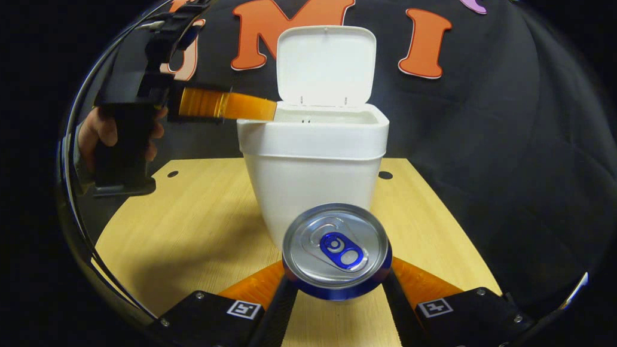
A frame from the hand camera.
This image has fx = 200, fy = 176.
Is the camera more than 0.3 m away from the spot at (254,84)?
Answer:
yes
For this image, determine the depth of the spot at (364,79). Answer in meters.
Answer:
roughly 0.308 m
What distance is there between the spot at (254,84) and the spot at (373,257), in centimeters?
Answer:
roughly 59.5 cm
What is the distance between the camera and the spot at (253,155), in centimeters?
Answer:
roughly 23.1 cm
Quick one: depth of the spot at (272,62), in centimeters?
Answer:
roughly 46.0 cm
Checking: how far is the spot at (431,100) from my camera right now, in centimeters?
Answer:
roughly 50.6 cm
